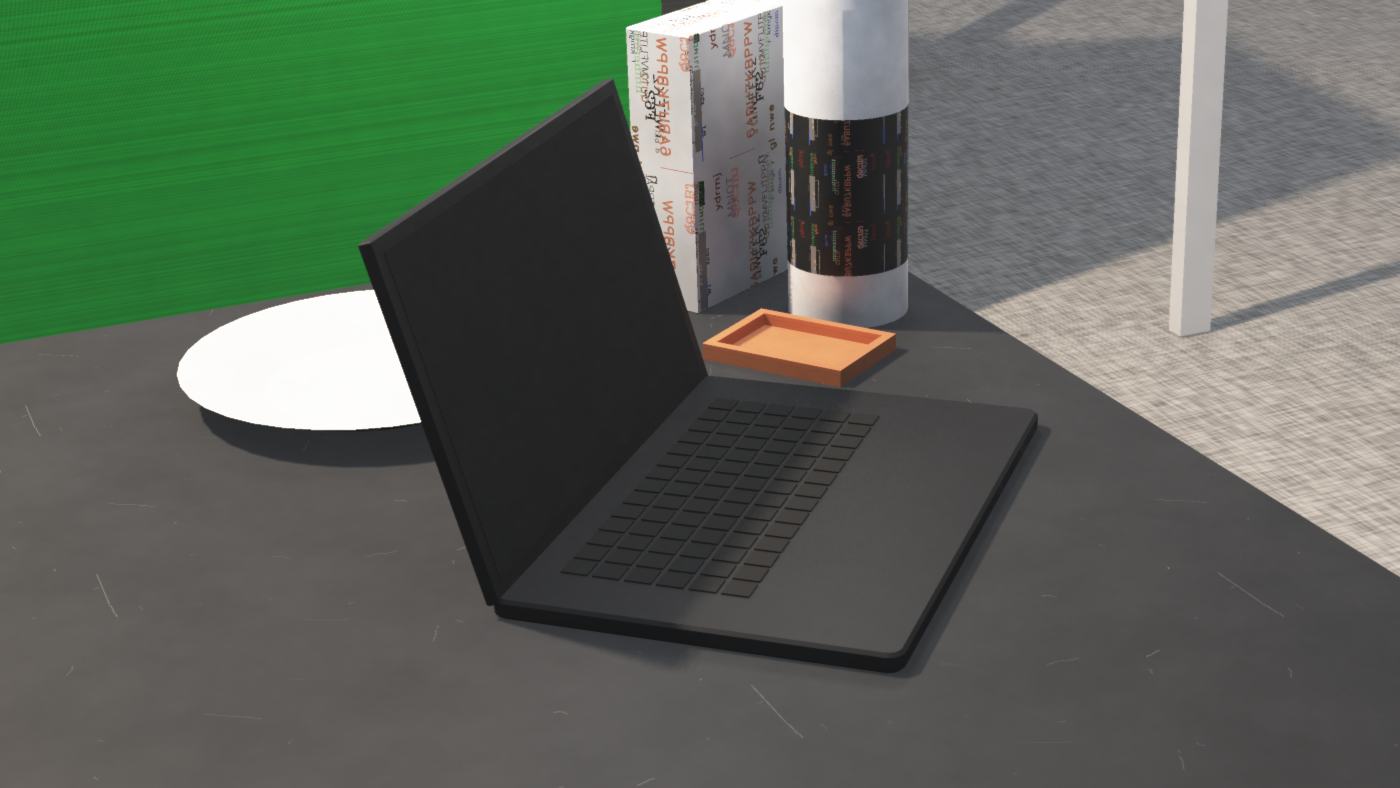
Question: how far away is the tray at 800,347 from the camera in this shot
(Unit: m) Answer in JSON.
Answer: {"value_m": 1.63}

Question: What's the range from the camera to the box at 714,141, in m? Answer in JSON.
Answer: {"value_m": 1.68}

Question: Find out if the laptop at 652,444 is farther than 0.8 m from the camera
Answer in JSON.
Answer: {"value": true}

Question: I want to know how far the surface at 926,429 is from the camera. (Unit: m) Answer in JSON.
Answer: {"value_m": 1.47}

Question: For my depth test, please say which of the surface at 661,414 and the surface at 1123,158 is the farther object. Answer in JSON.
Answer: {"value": "surface at 1123,158"}

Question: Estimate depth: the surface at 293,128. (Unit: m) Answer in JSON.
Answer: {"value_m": 2.10}

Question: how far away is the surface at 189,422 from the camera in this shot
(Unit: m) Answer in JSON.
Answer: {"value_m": 1.55}

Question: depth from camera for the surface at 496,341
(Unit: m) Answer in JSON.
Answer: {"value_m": 1.31}

